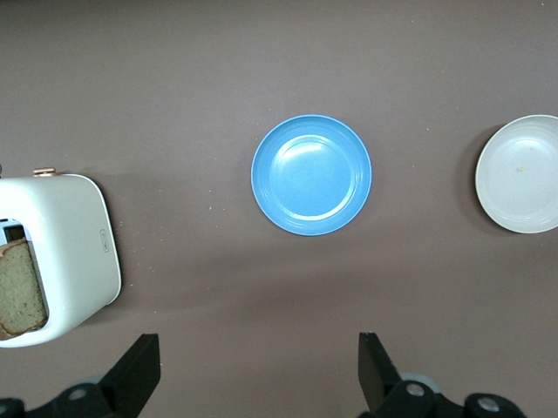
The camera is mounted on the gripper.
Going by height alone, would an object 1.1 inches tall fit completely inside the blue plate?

No

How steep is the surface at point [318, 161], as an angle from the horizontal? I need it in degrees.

2

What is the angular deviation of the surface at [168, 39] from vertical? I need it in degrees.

90

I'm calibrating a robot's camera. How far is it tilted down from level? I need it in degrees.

84

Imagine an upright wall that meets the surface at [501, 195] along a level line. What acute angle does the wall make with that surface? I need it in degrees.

86

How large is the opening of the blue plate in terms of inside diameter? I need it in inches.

7.3

